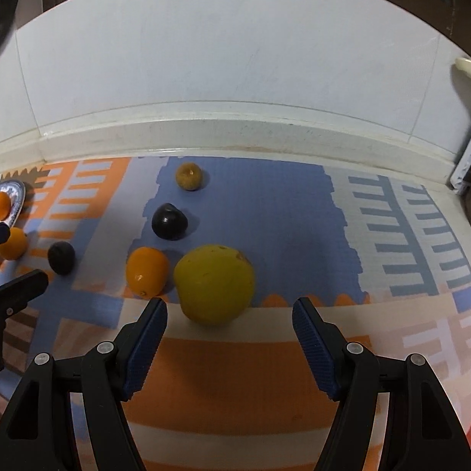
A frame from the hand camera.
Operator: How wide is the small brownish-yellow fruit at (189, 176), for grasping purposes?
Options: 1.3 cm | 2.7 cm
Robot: 2.7 cm
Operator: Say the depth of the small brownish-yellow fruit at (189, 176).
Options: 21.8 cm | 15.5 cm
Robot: 21.8 cm
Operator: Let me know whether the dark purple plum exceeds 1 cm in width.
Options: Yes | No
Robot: Yes
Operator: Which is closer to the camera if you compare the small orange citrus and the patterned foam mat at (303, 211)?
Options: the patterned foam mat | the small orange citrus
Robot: the small orange citrus
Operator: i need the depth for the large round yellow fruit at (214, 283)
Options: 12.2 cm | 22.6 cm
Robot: 12.2 cm
